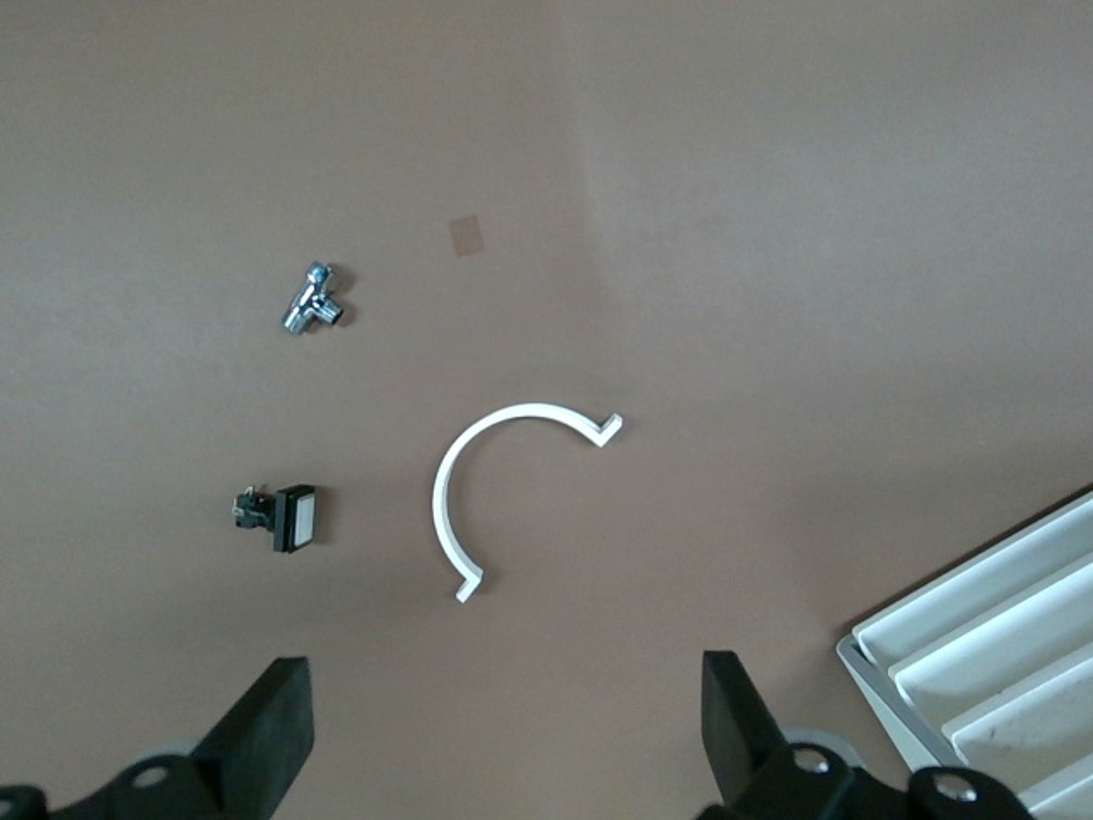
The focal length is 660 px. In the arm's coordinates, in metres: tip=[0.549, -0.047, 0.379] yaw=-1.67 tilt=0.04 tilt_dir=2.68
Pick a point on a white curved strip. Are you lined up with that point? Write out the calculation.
White curved strip: pixel (598, 434)
Spot straight below the gripper: (546, 434)
Error right in the image: about 0.042 m
Error up in the image: about 0.001 m
Image right, in the arm's axes = (cos(yaw), sin(yaw)) = (cos(-1.67), sin(-1.67)) = (-0.099, -0.995)
Image up, in the arm's axes = (-sin(yaw), cos(yaw)) = (0.995, -0.099)
Move = error right * image right + error up * image up = 0.042 * (-0.099, -0.995) + 0.001 * (0.995, -0.099) = (-0.003, -0.042) m
Goal = tip + move = (0.549, -0.047) + (-0.003, -0.042) = (0.546, -0.089) m
Length of the move = sqrt((-0.003)^2 + (-0.042)^2) = 0.042 m
Lined up (within 0.02 m)? 0.042 >= 0.02, so no
